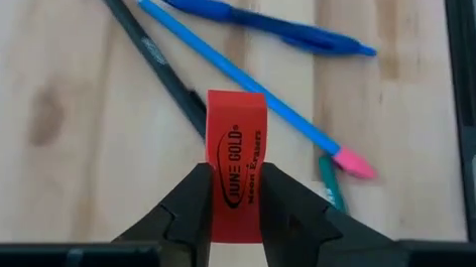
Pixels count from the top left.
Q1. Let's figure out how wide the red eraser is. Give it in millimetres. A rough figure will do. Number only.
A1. 15

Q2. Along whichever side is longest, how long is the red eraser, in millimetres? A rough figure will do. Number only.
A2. 45

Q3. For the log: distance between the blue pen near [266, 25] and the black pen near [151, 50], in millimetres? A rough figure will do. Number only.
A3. 74

